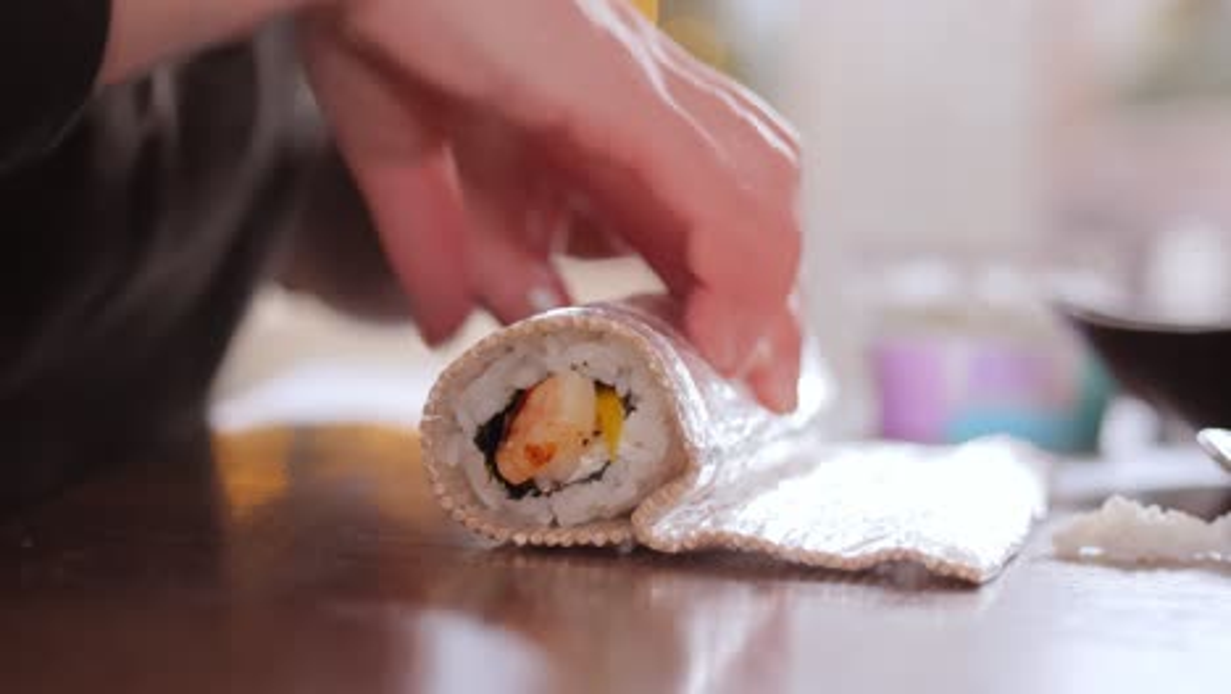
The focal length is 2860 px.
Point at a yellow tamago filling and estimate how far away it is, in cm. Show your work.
Location: (608, 419)
Edges: (606, 387), (614, 461)
Span in the image = √((614 - 606)² + (461 - 387)²) = 74 px
Actual span ≈ 1.6 cm
Depth = focal length × actual span / span in the image = 2860 × 1.6 / 74 = 61.8 cm
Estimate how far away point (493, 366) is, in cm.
61.7
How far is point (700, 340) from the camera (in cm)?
64.8
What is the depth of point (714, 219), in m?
0.643
